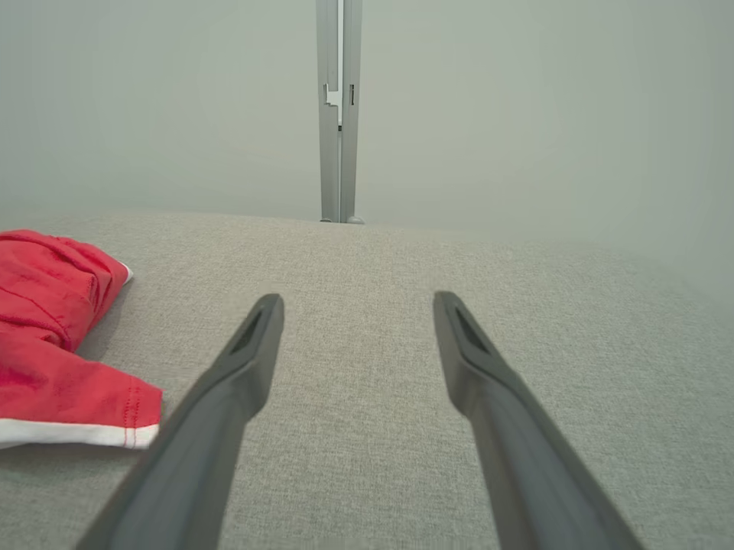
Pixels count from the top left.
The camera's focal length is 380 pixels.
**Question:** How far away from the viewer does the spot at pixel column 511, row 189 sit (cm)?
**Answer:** 71.2 cm.

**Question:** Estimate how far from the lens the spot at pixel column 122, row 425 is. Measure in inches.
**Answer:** 7.5 in.

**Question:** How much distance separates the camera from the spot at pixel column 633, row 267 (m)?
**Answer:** 0.420 m.

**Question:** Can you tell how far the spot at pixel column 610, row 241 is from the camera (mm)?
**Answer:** 745 mm.

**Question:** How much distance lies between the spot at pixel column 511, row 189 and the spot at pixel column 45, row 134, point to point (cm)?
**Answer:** 94.2 cm.

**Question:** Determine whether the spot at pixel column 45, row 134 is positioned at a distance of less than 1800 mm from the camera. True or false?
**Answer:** True.

